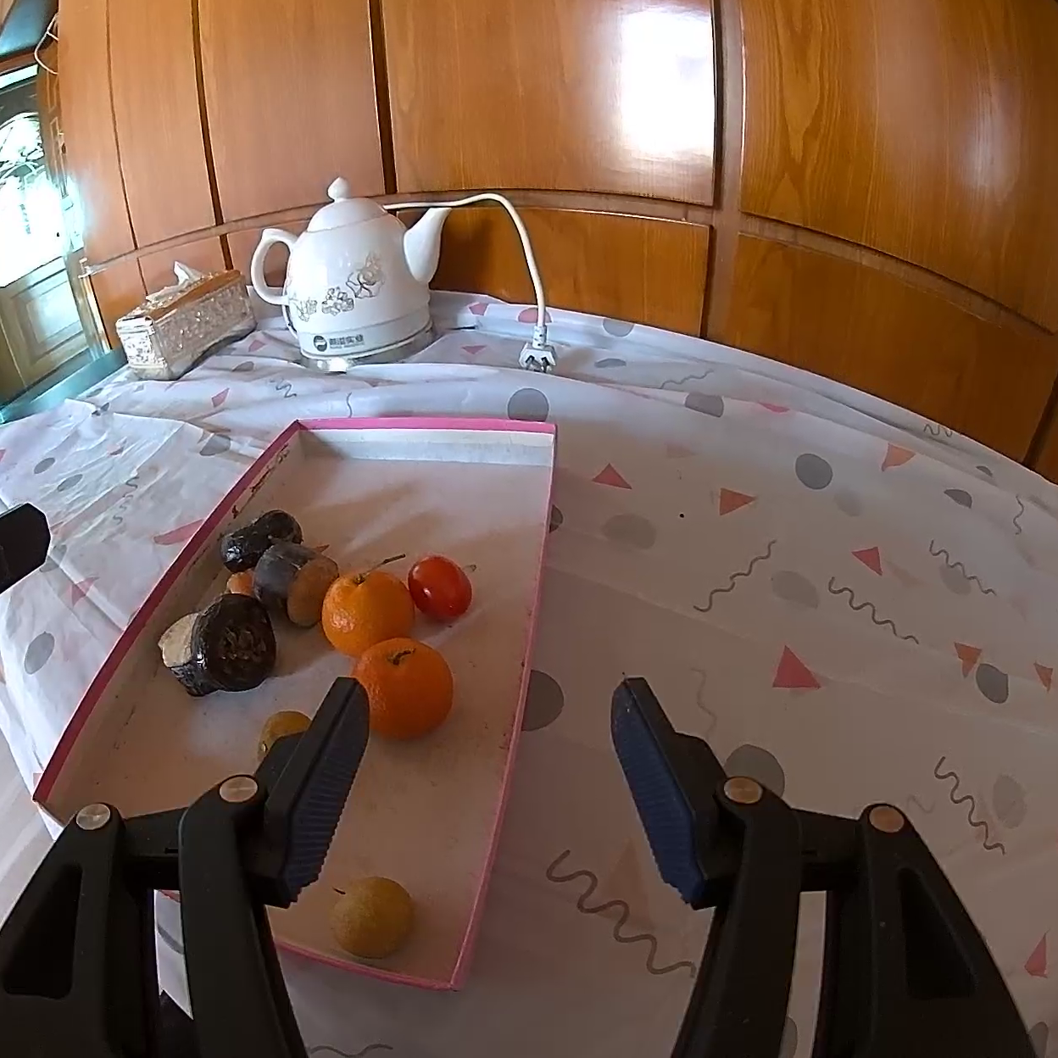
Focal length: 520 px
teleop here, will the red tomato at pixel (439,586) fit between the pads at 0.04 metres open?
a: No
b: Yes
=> b
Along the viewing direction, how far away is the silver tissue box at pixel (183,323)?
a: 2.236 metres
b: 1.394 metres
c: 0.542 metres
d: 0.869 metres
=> c
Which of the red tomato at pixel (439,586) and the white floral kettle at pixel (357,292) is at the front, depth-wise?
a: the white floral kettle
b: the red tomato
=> b
